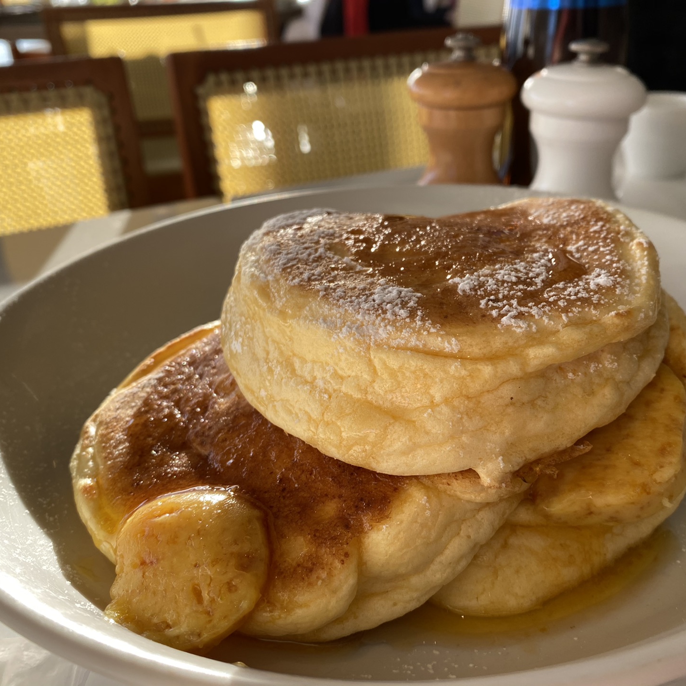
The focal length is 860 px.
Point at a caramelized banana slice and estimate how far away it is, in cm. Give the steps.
Location: (189, 566)
Opposite edges: (132, 629), (249, 502)
Size in the image = √((249 − 132)² + (629 − 502)²) = 173 px
Actual size ≈ 4.2 cm
Distance = focal length × actual size / size in the image = 860 × 4.2 / 173 = 20.9 cm
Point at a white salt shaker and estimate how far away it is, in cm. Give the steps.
Location: (580, 121)
Opposite edges: (567, 192), (594, 38)
Size in the image = √((594 − 567)² + (192 − 38)²) = 156 px
Actual size ≈ 7.6 cm
Distance = focal length × actual size / size in the image = 860 × 7.6 / 156 = 41.9 cm
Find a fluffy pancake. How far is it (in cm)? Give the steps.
Location: (257, 515)
Opposite edges: (71, 464), (459, 570)
Size in the image = √((459 − 71)² + (570 − 464)²) = 402 px
Actual size ≈ 10.4 cm
Distance = focal length × actual size / size in the image = 860 × 10.4 / 402 = 22.2 cm
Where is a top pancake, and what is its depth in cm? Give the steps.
Location: (445, 330)
Opposite edges: (222, 341), (664, 319)
Size in the image = √((664 − 222)² + (341 − 319)²) = 443 px
Actual size ≈ 11.5 cm
Distance = focal length × actual size / size in the image = 860 × 11.5 / 443 = 22.3 cm
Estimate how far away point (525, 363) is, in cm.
21.1
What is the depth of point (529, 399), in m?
0.22
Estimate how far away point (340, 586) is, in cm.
21.3
